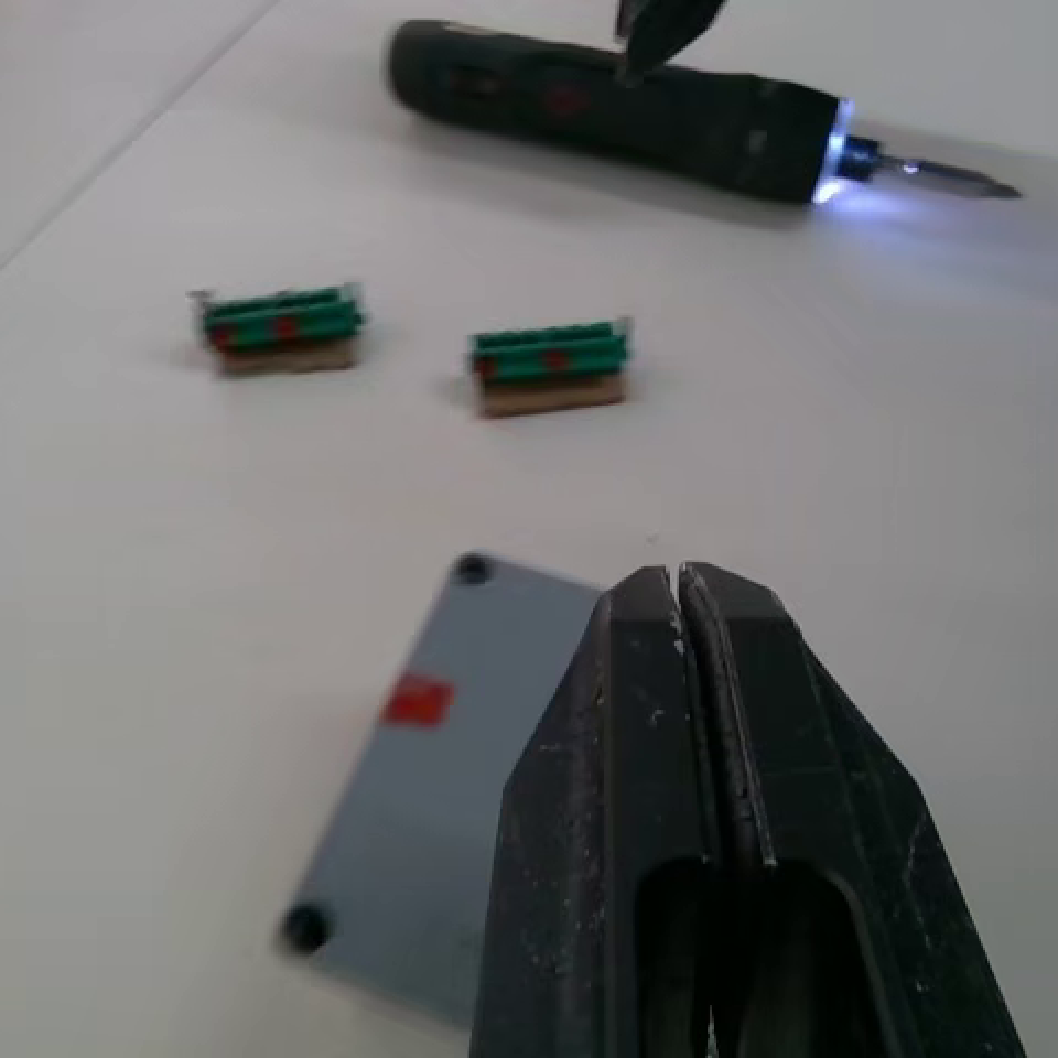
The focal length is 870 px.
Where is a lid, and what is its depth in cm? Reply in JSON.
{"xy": [433, 759], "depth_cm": 14.7}
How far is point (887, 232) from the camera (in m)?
0.321
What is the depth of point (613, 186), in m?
0.330
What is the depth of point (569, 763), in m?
0.067
